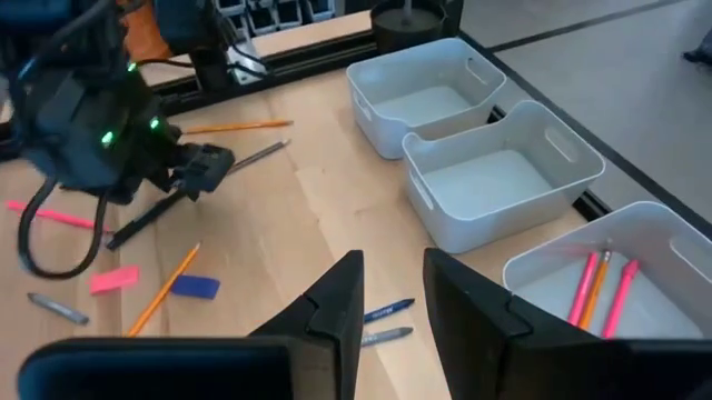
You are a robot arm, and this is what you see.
Input: As the wrist camera sees it, which direction, left or right, brings the gripper toward contact with the small pink rectangular eraser at (122, 277)?
Output: Left.
Input: In a left-to-right scan of the image, is the blue eraser at (196, 287) met after or before the midpoint?
Output: Before.
